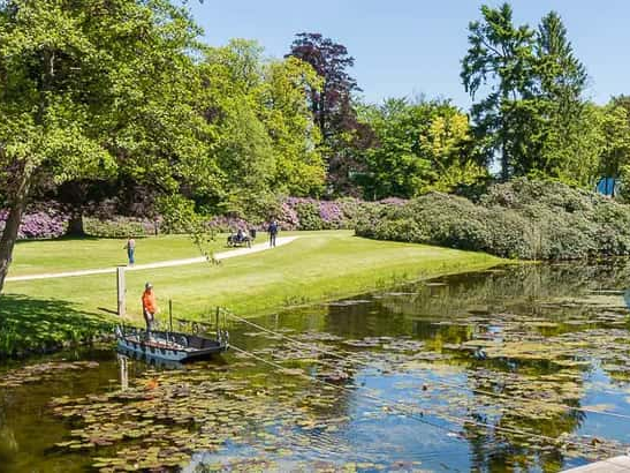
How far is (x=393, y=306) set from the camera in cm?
3034

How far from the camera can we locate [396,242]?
2096 inches

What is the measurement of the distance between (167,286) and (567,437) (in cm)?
1993

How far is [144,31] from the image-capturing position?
63.9ft

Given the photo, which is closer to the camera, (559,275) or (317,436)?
(317,436)

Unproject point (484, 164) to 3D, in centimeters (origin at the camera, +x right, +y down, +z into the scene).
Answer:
(1637, -696, 7108)

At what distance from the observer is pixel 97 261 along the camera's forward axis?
1459 inches

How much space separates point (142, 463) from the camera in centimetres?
1164

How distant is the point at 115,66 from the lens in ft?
62.0

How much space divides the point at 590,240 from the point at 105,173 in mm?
44414

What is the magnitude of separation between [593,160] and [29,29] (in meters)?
69.8

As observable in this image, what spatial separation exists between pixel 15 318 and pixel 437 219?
3626cm

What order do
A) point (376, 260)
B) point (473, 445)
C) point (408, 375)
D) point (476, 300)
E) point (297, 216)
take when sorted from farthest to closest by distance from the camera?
point (297, 216), point (376, 260), point (476, 300), point (408, 375), point (473, 445)

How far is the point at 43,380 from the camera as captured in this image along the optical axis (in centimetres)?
1764

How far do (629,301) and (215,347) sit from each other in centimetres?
1906

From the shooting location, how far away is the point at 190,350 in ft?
62.7

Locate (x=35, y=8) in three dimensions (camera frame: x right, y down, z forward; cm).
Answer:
(-653, -532, 1771)

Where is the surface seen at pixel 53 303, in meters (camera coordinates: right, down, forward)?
(-8.54, 2.21, 24.78)

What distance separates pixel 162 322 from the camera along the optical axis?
80.8ft

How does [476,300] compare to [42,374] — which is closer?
[42,374]

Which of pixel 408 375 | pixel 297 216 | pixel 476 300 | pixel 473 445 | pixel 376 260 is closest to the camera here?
pixel 473 445

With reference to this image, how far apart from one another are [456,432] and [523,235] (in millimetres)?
42103
